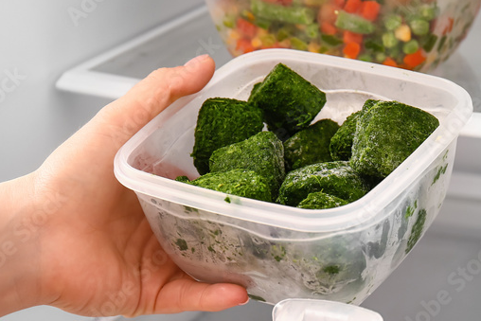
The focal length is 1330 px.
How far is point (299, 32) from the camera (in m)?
0.762
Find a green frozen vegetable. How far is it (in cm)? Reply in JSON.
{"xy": [323, 183], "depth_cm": 62.3}
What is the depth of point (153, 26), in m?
0.869
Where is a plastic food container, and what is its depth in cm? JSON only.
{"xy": [296, 231], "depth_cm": 59.7}
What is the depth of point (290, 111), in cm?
68.6
